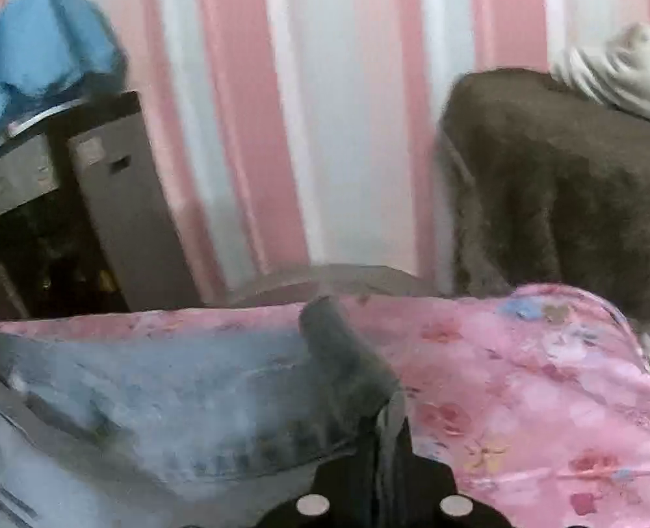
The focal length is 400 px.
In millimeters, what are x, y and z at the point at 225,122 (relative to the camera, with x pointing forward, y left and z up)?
(806, 217, 306)

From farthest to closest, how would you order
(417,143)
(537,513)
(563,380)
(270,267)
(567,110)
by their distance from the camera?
(270,267) > (417,143) > (567,110) > (563,380) > (537,513)

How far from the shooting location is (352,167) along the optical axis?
81.0 centimetres

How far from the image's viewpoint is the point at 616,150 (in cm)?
29.9

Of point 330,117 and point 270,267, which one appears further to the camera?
point 270,267

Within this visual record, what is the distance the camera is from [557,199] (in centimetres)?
31.9

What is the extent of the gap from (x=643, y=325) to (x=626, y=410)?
13.3 cm

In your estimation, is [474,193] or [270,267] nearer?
[474,193]

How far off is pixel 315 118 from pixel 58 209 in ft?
1.699

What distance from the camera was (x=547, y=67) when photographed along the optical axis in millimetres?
625

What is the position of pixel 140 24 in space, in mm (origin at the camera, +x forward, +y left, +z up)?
(711, 426, 546)

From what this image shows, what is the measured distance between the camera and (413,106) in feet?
2.376

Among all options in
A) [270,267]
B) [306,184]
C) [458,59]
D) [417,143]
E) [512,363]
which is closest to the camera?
[512,363]

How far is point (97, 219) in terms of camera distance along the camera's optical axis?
2.187 feet

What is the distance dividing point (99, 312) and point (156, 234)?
0.755ft

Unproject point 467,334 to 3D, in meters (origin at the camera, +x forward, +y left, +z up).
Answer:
(0.320, -0.120, -0.059)

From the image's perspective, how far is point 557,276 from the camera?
346 mm

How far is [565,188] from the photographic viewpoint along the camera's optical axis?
31.0 cm

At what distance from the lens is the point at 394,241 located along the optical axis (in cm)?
87.6

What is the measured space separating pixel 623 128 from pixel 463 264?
1.463ft

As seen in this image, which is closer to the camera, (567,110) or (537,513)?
(537,513)

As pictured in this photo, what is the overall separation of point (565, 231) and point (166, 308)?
2.709ft

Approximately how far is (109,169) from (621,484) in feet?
2.881
